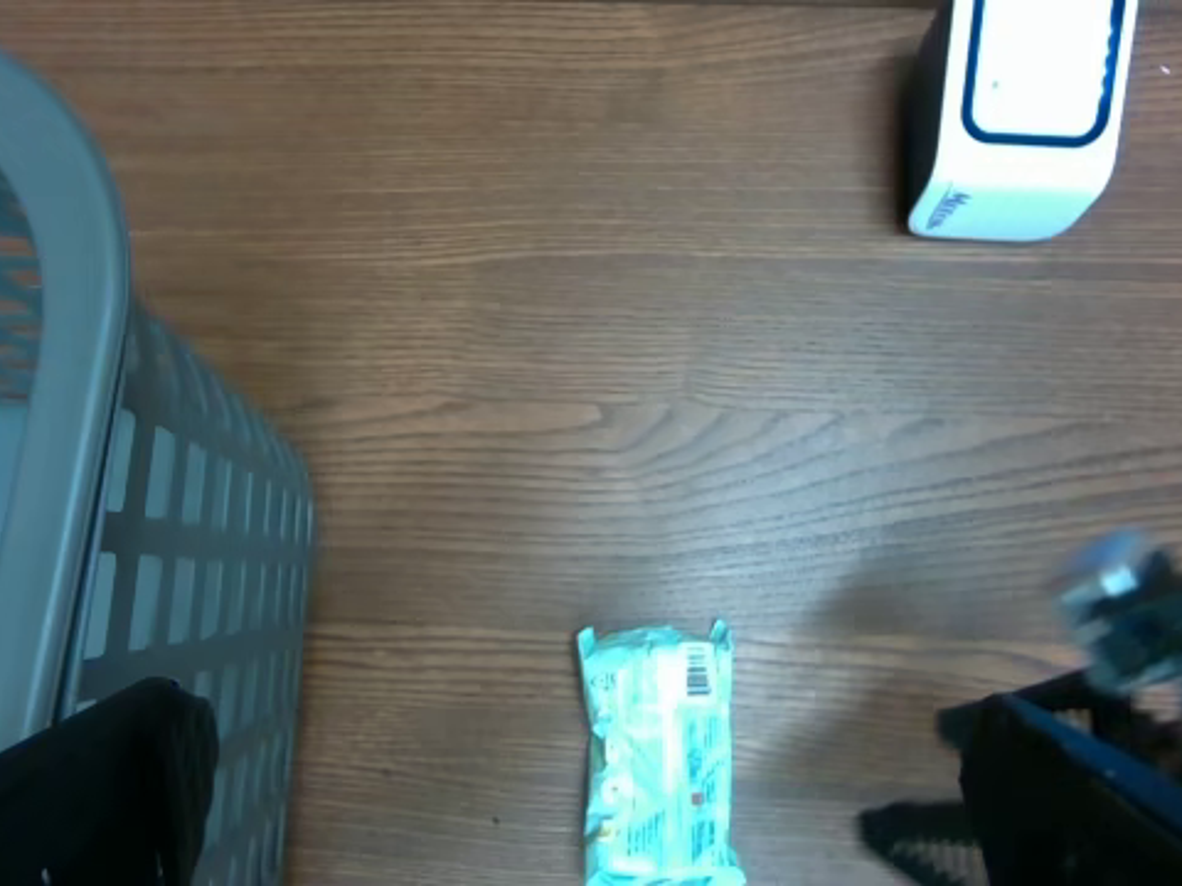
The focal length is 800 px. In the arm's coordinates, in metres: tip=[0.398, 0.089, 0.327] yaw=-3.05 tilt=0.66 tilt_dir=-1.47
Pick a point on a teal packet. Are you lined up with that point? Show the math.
Teal packet: at (658, 668)
Going straight down, the gripper lands at: (583, 637)
Gap right in the picture ≈ 0.037 m
Gap up in the picture ≈ -0.013 m
Picture right, in the arm's axes = (cos(yaw), sin(yaw)) = (cos(-3.05), sin(-3.05)) = (-0.996, -0.091)
Picture up, in the arm's axes = (-sin(yaw), cos(yaw)) = (0.091, -0.996)
Move = gap right * picture right + gap up * picture up = 0.037 * (-0.996, -0.091) + (-0.013) * (0.091, -0.996) = (-0.038, 0.010) m
Goal = tip + move = (0.398, 0.089) + (-0.038, 0.010) = (0.360, 0.099) m
Length of the move = sqrt((-0.038)^2 + 0.010^2) = 0.039 m
Lined up (within 0.02 m)? 0.039 >= 0.02, so no
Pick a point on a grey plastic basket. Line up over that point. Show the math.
Grey plastic basket: at (55, 518)
Going straight down, the gripper lands at: (583, 637)
Gap right in the picture ≈ -0.101 m
Gap up in the picture ≈ 0.030 m
Picture right, in the arm's axes = (cos(yaw), sin(yaw)) = (cos(-3.05), sin(-3.05)) = (-0.996, -0.091)
Picture up, in the arm's axes = (-sin(yaw), cos(yaw)) = (0.091, -0.996)
Move = gap right * picture right + gap up * picture up = -0.101 * (-0.996, -0.091) + 0.030 * (0.091, -0.996) = (0.103, -0.021) m
Goal = tip + move = (0.398, 0.089) + (0.103, -0.021) = (0.501, 0.068) m
Length of the move = sqrt(0.103^2 + (-0.021)^2) = 0.105 m
Lined up before moving (within 0.02 m)? 0.105 >= 0.02, so no
